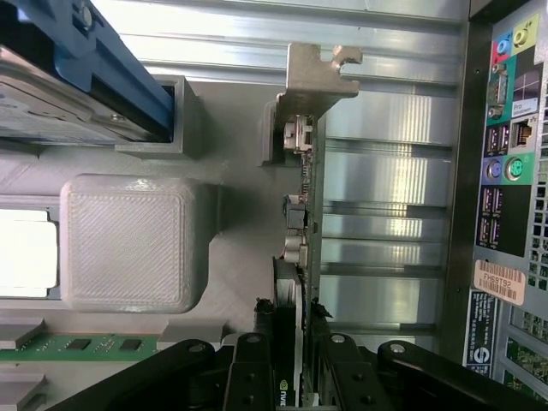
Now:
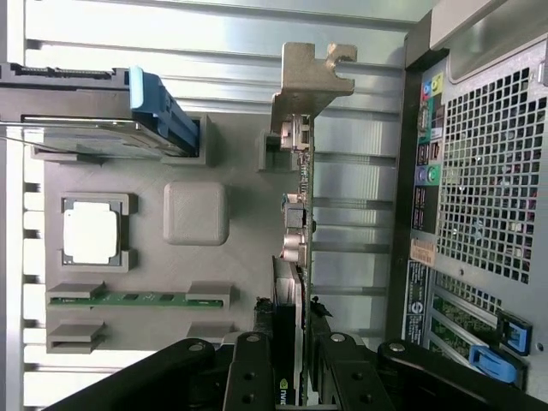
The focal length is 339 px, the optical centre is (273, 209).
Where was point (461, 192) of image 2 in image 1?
out of view
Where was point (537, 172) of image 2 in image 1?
out of view
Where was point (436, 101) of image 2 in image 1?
[522, 61]
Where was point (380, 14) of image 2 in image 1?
out of view
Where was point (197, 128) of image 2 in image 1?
[170, 99]
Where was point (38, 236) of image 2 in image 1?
out of view
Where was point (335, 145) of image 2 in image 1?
[365, 129]
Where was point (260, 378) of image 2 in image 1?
on the gripper
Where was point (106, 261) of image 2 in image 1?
[43, 294]
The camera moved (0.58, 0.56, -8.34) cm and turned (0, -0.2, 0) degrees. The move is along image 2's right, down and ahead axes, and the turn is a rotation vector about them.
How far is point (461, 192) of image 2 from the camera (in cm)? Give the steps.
Same point in image 1: out of view, so can't triangulate
Depth by eye ≈ 22.1 cm
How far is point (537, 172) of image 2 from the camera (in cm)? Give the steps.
Same point in image 1: out of view, so can't triangulate
Depth by eye ≈ 16.2 cm
